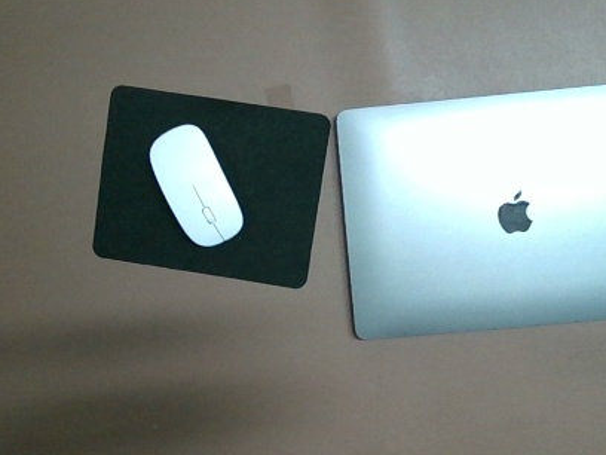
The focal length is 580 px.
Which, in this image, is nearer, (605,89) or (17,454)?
(605,89)

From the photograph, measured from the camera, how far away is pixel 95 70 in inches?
21.27

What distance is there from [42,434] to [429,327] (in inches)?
15.37

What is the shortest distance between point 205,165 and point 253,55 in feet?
0.361

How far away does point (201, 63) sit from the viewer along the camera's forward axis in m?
0.534

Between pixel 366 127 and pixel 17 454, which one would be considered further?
pixel 17 454

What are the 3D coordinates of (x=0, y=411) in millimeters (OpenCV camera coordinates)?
(-297, 180, 558)

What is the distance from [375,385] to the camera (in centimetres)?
53.4

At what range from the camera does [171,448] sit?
548 mm

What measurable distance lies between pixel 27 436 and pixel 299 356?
28.1cm

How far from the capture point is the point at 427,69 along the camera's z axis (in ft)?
1.710

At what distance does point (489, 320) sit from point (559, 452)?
0.146 meters

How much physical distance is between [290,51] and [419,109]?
12.8 cm

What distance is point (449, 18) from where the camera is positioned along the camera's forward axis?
1.702 ft

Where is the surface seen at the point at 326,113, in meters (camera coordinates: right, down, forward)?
(0.021, -0.103, 0.528)

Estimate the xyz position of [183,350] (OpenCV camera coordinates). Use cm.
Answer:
(-11.3, 11.7, 54.4)

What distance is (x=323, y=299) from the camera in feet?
1.753

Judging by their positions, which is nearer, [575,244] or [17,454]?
[575,244]

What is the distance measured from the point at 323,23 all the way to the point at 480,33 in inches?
5.54

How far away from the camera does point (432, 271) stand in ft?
1.708

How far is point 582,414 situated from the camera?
0.522m
